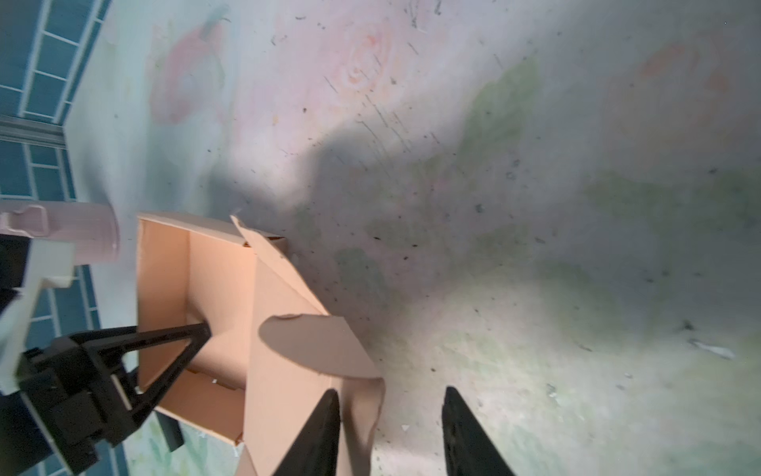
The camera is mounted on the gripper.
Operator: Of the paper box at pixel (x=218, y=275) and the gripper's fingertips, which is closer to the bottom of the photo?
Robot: The gripper's fingertips.
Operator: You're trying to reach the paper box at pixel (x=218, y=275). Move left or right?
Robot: Left.
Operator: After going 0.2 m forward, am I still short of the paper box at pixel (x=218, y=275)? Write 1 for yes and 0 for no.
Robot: 0
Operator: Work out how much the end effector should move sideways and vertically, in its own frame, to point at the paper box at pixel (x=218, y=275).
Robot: 0.146 m left; 0.036 m down.
